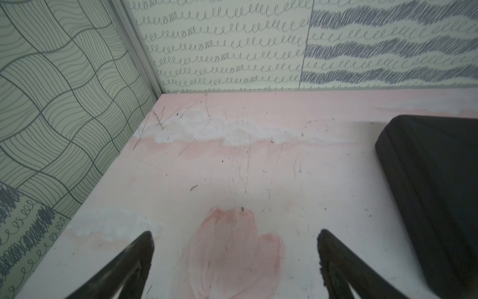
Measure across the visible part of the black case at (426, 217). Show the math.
True size ≈ 17.0 cm
Opposite edges: (426, 116), (426, 279)
Apparent size = 279 - 116 = 163 px
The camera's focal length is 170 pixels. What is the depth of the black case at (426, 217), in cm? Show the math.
Distance from the camera = focal length · true size / apparent size = 170 · 17.0 / 163 = 17.7 cm
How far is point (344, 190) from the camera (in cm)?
23.0
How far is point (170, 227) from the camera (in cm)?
22.5
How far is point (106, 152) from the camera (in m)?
0.35
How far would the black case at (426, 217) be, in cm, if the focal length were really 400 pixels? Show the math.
Distance from the camera = focal length · true size / apparent size = 400 · 17.0 / 163 = 41.7 cm
